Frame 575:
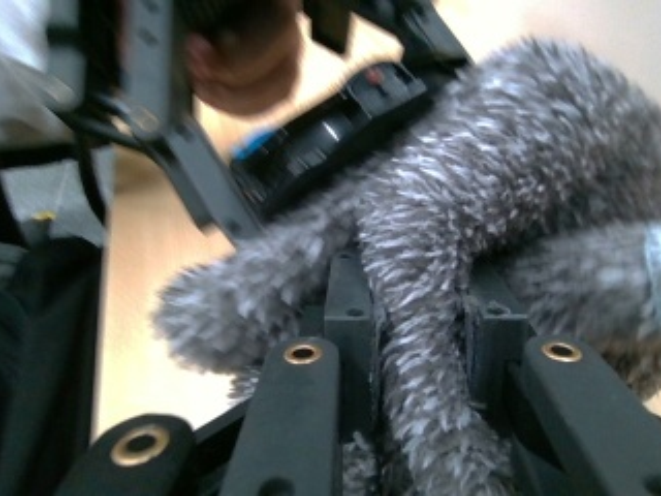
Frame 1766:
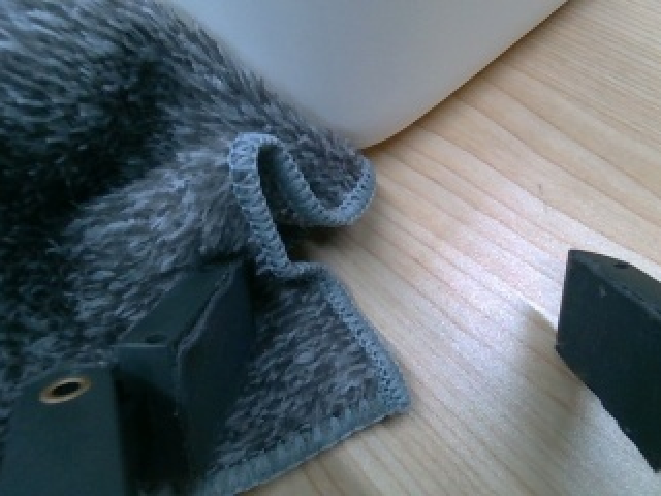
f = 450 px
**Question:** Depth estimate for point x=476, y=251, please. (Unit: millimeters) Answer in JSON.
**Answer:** {"value_mm": 120}

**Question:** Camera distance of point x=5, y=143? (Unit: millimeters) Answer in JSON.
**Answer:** {"value_mm": 108}

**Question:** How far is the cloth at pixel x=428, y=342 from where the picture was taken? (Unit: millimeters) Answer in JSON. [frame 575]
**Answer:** {"value_mm": 75}

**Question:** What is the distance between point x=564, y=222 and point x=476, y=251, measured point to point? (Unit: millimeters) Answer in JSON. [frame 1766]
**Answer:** {"value_mm": 27}

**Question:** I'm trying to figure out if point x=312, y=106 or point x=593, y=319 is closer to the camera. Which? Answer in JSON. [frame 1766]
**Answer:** {"value": "point x=593, y=319"}

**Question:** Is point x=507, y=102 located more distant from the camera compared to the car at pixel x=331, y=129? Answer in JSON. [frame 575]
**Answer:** {"value": false}

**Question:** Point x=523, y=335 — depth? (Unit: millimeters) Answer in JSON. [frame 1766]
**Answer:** {"value_mm": 108}

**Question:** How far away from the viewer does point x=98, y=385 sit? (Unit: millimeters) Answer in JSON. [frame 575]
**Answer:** {"value_mm": 209}

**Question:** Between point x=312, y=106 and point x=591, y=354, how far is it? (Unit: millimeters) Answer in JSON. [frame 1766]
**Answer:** {"value_mm": 102}

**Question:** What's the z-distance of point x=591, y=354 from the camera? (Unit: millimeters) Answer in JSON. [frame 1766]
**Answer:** {"value_mm": 77}

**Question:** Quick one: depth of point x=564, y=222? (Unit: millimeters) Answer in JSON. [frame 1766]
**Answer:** {"value_mm": 121}

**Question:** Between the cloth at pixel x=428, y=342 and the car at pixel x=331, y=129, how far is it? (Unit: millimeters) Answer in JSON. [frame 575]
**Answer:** {"value_mm": 66}

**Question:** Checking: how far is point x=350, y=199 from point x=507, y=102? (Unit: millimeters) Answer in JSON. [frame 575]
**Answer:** {"value_mm": 36}

